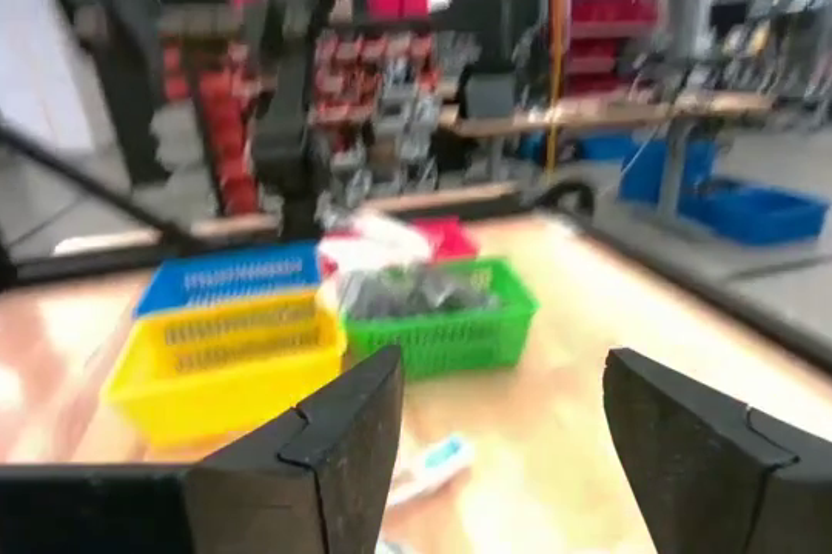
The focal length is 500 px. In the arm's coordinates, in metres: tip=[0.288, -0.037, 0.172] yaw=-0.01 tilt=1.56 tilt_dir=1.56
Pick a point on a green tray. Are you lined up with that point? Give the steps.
Green tray: at (461, 340)
Going straight down, the gripper lands: below the image
Error right in the image ≈ -0.011 m
Error up in the image ≈ 0.245 m
Image right, in the arm's axes = (cos(yaw), sin(yaw)) = (cos(-0.01), sin(-0.01)) = (1.000, -0.010)
Image up, in the arm's axes = (-sin(yaw), cos(yaw)) = (0.010, 1.000)
Move = error right × image right + error up × image up = -0.011 × (1.000, -0.010) + 0.245 × (0.010, 1.000) = (-0.009, 0.245) m
New position = tip + move = (0.288, -0.037) + (-0.009, 0.245) = (0.279, 0.208) m
Length of the move = √((-0.009)² + 0.245²) = 0.245 m
Lined up (within 0.02 m)? 0.245 ≥ 0.02, so no
